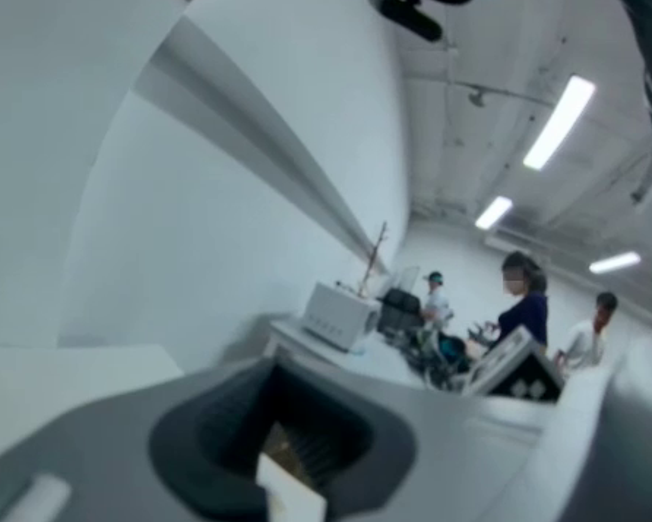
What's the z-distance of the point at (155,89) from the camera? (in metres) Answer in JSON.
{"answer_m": 0.34}
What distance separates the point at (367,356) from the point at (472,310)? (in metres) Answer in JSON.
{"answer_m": 4.41}
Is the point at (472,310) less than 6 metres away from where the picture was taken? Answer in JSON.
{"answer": true}
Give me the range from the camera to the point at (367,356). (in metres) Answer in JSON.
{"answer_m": 1.05}
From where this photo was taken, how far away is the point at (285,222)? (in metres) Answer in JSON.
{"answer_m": 1.02}
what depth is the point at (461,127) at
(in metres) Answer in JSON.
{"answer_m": 2.40}
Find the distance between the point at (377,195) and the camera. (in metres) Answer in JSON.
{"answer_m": 1.82}
